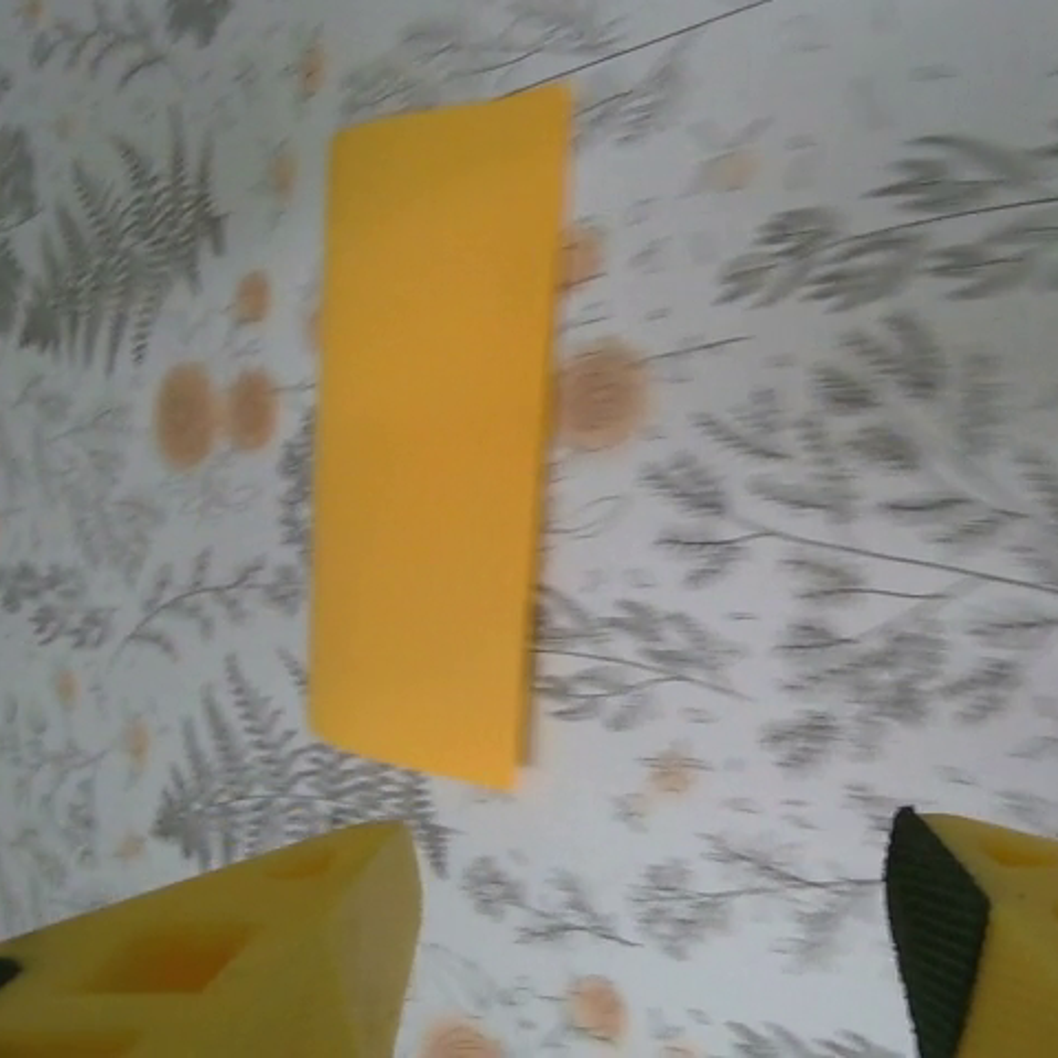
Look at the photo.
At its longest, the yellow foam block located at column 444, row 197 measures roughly 20 centimetres.
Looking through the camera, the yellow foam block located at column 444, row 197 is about 25 centimetres away.
